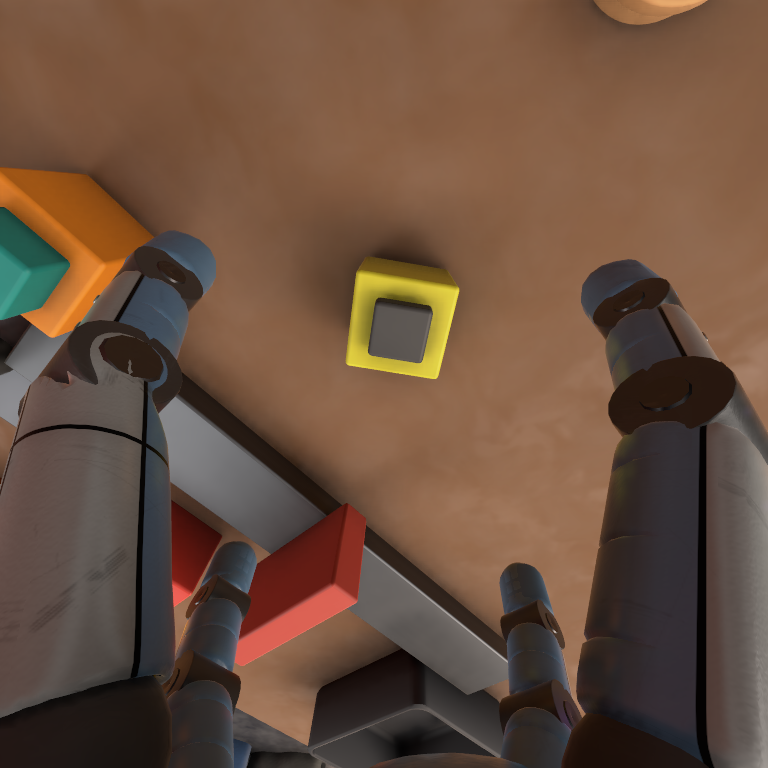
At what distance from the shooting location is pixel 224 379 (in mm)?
235

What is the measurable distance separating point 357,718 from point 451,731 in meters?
0.139

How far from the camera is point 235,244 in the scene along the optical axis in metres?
0.199

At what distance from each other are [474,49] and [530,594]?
8.85 inches

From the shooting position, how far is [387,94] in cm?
16.8

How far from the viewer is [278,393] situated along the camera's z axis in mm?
238

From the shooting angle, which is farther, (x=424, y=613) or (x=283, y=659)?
(x=283, y=659)

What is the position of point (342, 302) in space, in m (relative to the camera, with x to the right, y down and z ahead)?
(-0.023, -0.046, 0.211)

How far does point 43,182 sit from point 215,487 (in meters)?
0.180

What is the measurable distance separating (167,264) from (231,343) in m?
0.143

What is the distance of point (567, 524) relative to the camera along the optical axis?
0.905ft

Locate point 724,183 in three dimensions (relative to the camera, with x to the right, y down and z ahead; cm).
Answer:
(16.1, -9.5, 17.8)

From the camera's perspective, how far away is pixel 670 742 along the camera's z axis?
0.034 metres

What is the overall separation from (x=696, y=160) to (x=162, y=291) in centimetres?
23.0

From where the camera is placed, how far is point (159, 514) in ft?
0.167

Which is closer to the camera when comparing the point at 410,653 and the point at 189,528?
the point at 189,528

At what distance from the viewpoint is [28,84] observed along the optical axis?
17.2cm

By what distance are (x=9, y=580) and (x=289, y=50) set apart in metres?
0.206

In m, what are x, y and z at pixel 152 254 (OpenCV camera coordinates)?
(-0.053, -0.030, 0.086)

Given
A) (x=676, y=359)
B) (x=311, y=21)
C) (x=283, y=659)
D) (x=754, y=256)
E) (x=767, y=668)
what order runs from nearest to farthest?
(x=767, y=668) < (x=676, y=359) < (x=311, y=21) < (x=754, y=256) < (x=283, y=659)

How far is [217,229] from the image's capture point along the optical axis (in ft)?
0.644

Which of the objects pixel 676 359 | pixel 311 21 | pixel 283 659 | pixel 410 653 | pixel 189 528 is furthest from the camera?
pixel 283 659

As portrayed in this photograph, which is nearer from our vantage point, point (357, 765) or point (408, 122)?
point (408, 122)
